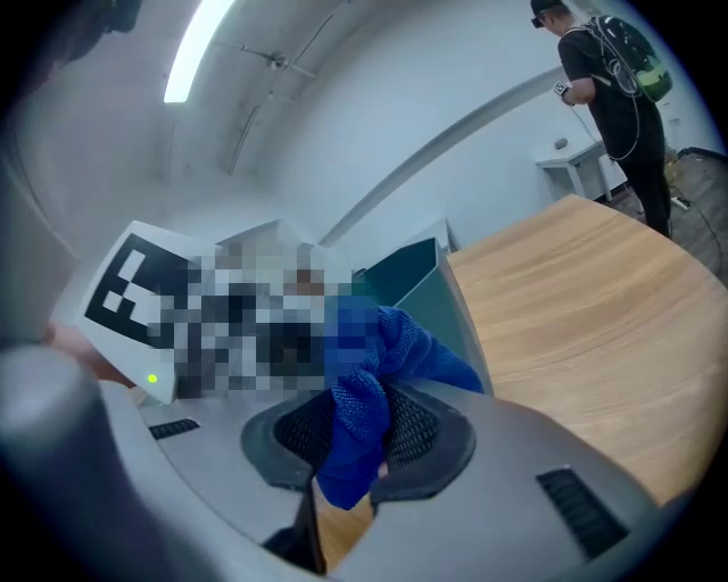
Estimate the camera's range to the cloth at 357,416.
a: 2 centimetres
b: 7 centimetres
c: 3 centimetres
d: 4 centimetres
b
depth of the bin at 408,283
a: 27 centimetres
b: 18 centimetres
a
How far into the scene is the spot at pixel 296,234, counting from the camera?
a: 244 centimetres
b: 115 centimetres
a
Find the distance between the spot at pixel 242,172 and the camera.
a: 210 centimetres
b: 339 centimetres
a
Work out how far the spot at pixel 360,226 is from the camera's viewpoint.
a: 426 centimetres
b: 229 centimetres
b
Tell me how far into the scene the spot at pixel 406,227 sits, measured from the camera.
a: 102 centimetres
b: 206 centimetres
b
